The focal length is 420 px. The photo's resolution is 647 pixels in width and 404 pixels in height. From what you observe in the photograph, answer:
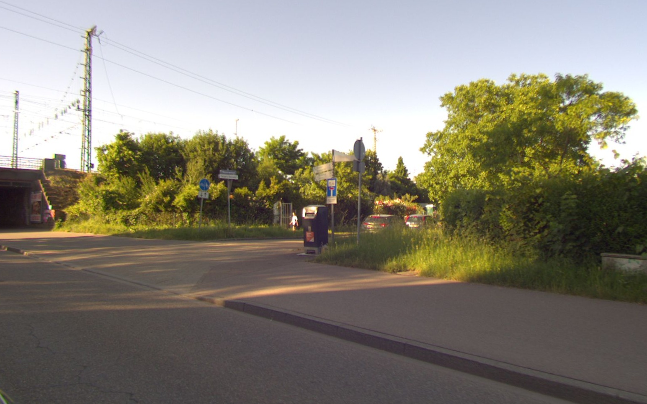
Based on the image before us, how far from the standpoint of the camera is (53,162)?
45.2 meters

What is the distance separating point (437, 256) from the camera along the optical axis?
9681 millimetres

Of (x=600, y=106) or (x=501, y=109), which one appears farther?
(x=501, y=109)

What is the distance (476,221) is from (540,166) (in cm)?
218

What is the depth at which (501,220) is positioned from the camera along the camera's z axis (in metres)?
10.2

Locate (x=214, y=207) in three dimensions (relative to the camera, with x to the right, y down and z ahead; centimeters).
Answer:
(-790, 34, 3071)

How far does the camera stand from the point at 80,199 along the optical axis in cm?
4042

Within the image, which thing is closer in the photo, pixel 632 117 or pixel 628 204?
pixel 628 204

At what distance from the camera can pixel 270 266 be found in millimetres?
11787

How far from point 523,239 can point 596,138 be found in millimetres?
3003

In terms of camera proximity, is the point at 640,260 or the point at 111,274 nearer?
the point at 640,260

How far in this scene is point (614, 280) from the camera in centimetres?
715

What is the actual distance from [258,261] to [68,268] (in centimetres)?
580

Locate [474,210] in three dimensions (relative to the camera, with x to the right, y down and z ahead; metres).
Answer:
(4.46, 0.26, 12.19)

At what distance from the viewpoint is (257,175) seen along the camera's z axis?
46217mm

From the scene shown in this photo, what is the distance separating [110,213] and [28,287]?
24382mm

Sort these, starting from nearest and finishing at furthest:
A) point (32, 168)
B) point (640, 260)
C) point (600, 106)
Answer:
point (640, 260) → point (600, 106) → point (32, 168)

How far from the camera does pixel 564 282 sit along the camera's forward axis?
7.39 meters

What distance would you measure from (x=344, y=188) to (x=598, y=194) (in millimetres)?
24049

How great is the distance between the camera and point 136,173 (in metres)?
43.7

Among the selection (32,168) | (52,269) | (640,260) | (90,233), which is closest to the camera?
(640,260)

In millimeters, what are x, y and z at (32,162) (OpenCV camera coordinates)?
(-28259, -3764, 41554)

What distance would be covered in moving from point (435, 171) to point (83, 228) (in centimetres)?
2973
